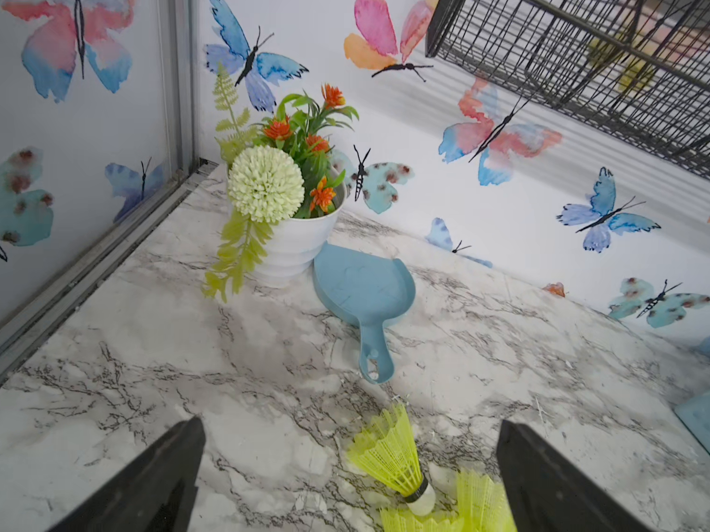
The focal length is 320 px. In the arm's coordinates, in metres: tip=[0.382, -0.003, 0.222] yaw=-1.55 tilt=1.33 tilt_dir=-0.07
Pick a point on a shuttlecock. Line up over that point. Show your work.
Shuttlecock: pixel (383, 448)
Going straight down, the gripper lands: below the picture
Error right in the picture ≈ 0.087 m
Error up in the picture ≈ 0.057 m
Picture right, in the arm's axes = (cos(yaw), sin(yaw)) = (cos(-1.55), sin(-1.55)) = (0.021, -1.000)
Picture up, in the arm's axes = (-sin(yaw), cos(yaw)) = (1.000, 0.021)
Move = error right · picture right + error up · picture up = 0.087 · (0.021, -1.000) + 0.057 · (1.000, 0.021) = (0.059, -0.086) m
Target = tip + move = (0.382, -0.003) + (0.059, -0.086) = (0.441, -0.089) m
Distance to move = √(0.059² + (-0.086)²) = 0.104 m
Lined up already (within 0.02 m)? 0.104 ≥ 0.02, so no
